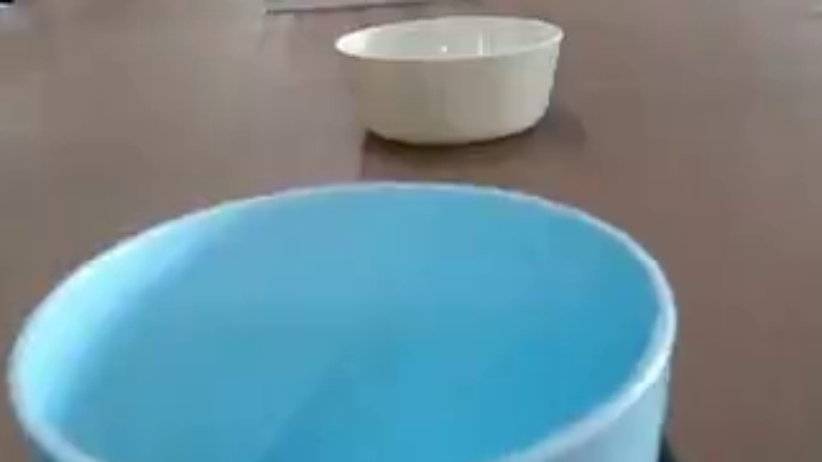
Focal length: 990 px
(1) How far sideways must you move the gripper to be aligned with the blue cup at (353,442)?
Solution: 6 mm to the left, approximately.
